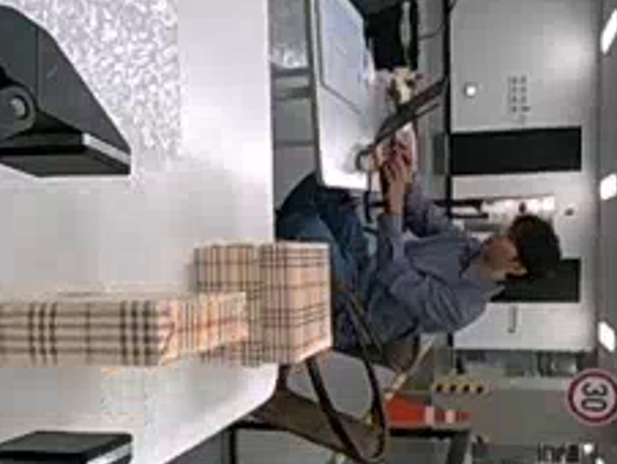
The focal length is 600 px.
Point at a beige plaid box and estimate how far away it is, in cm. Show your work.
Pixel: (99, 328)
Edge pixels: (110, 293), (110, 364)
Size in pixels = 364 − 293 = 71 px
Real size ≈ 3.5 cm
Depth = focal length × real size ÷ size in pixels = 600 × 3.5 ÷ 71 = 29.6 cm
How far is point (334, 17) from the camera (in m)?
1.29
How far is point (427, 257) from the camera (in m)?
2.11
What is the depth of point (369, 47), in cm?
164.5
